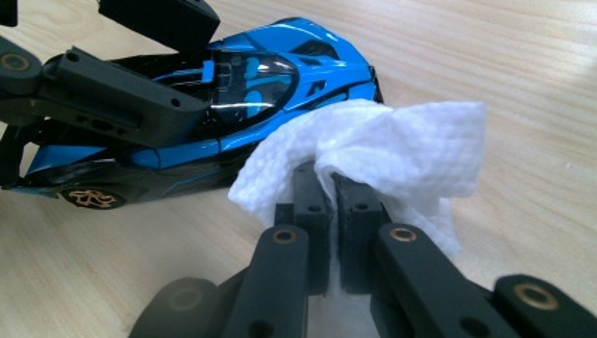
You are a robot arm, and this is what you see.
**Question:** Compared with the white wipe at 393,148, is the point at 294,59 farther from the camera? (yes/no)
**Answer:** yes

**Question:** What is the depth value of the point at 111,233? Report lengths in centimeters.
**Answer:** 12.9 cm

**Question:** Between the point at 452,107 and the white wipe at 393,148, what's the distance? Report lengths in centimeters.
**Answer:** 1.5 cm

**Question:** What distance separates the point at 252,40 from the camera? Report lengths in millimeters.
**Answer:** 132 mm

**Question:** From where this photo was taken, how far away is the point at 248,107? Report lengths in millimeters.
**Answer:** 113 mm

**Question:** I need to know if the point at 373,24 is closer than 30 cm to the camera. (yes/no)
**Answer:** yes

